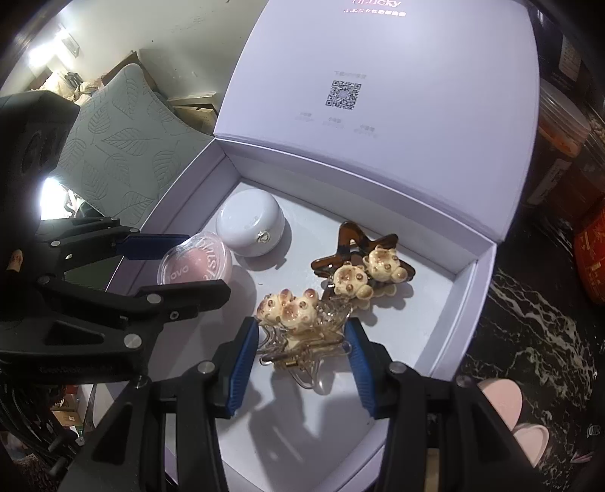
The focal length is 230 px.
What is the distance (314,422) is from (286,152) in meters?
0.182

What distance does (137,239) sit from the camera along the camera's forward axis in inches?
5.09

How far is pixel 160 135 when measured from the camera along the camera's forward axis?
0.558 metres

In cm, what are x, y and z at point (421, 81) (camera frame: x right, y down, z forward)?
(6.5, -9.8, 8.4)

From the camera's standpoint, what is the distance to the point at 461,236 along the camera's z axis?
0.104 metres

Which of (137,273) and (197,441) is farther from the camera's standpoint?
(137,273)

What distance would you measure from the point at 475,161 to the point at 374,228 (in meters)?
0.087

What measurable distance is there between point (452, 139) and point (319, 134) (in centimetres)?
7.7

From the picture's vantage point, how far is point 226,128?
0.163 metres

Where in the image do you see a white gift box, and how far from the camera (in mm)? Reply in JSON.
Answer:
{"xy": [468, 314], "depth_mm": 90}

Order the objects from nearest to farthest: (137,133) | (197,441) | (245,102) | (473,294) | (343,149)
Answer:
(197,441), (473,294), (343,149), (245,102), (137,133)

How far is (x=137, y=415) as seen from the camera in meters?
0.046

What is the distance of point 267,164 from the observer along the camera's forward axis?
0.167 meters

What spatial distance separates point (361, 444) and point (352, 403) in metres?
0.031

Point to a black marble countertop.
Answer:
[529, 333]

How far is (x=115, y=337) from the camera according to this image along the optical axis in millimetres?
60

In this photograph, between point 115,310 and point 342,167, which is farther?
point 342,167

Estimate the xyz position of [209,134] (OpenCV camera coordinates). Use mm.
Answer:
(-334, -470, 716)

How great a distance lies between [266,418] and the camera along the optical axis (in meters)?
0.137
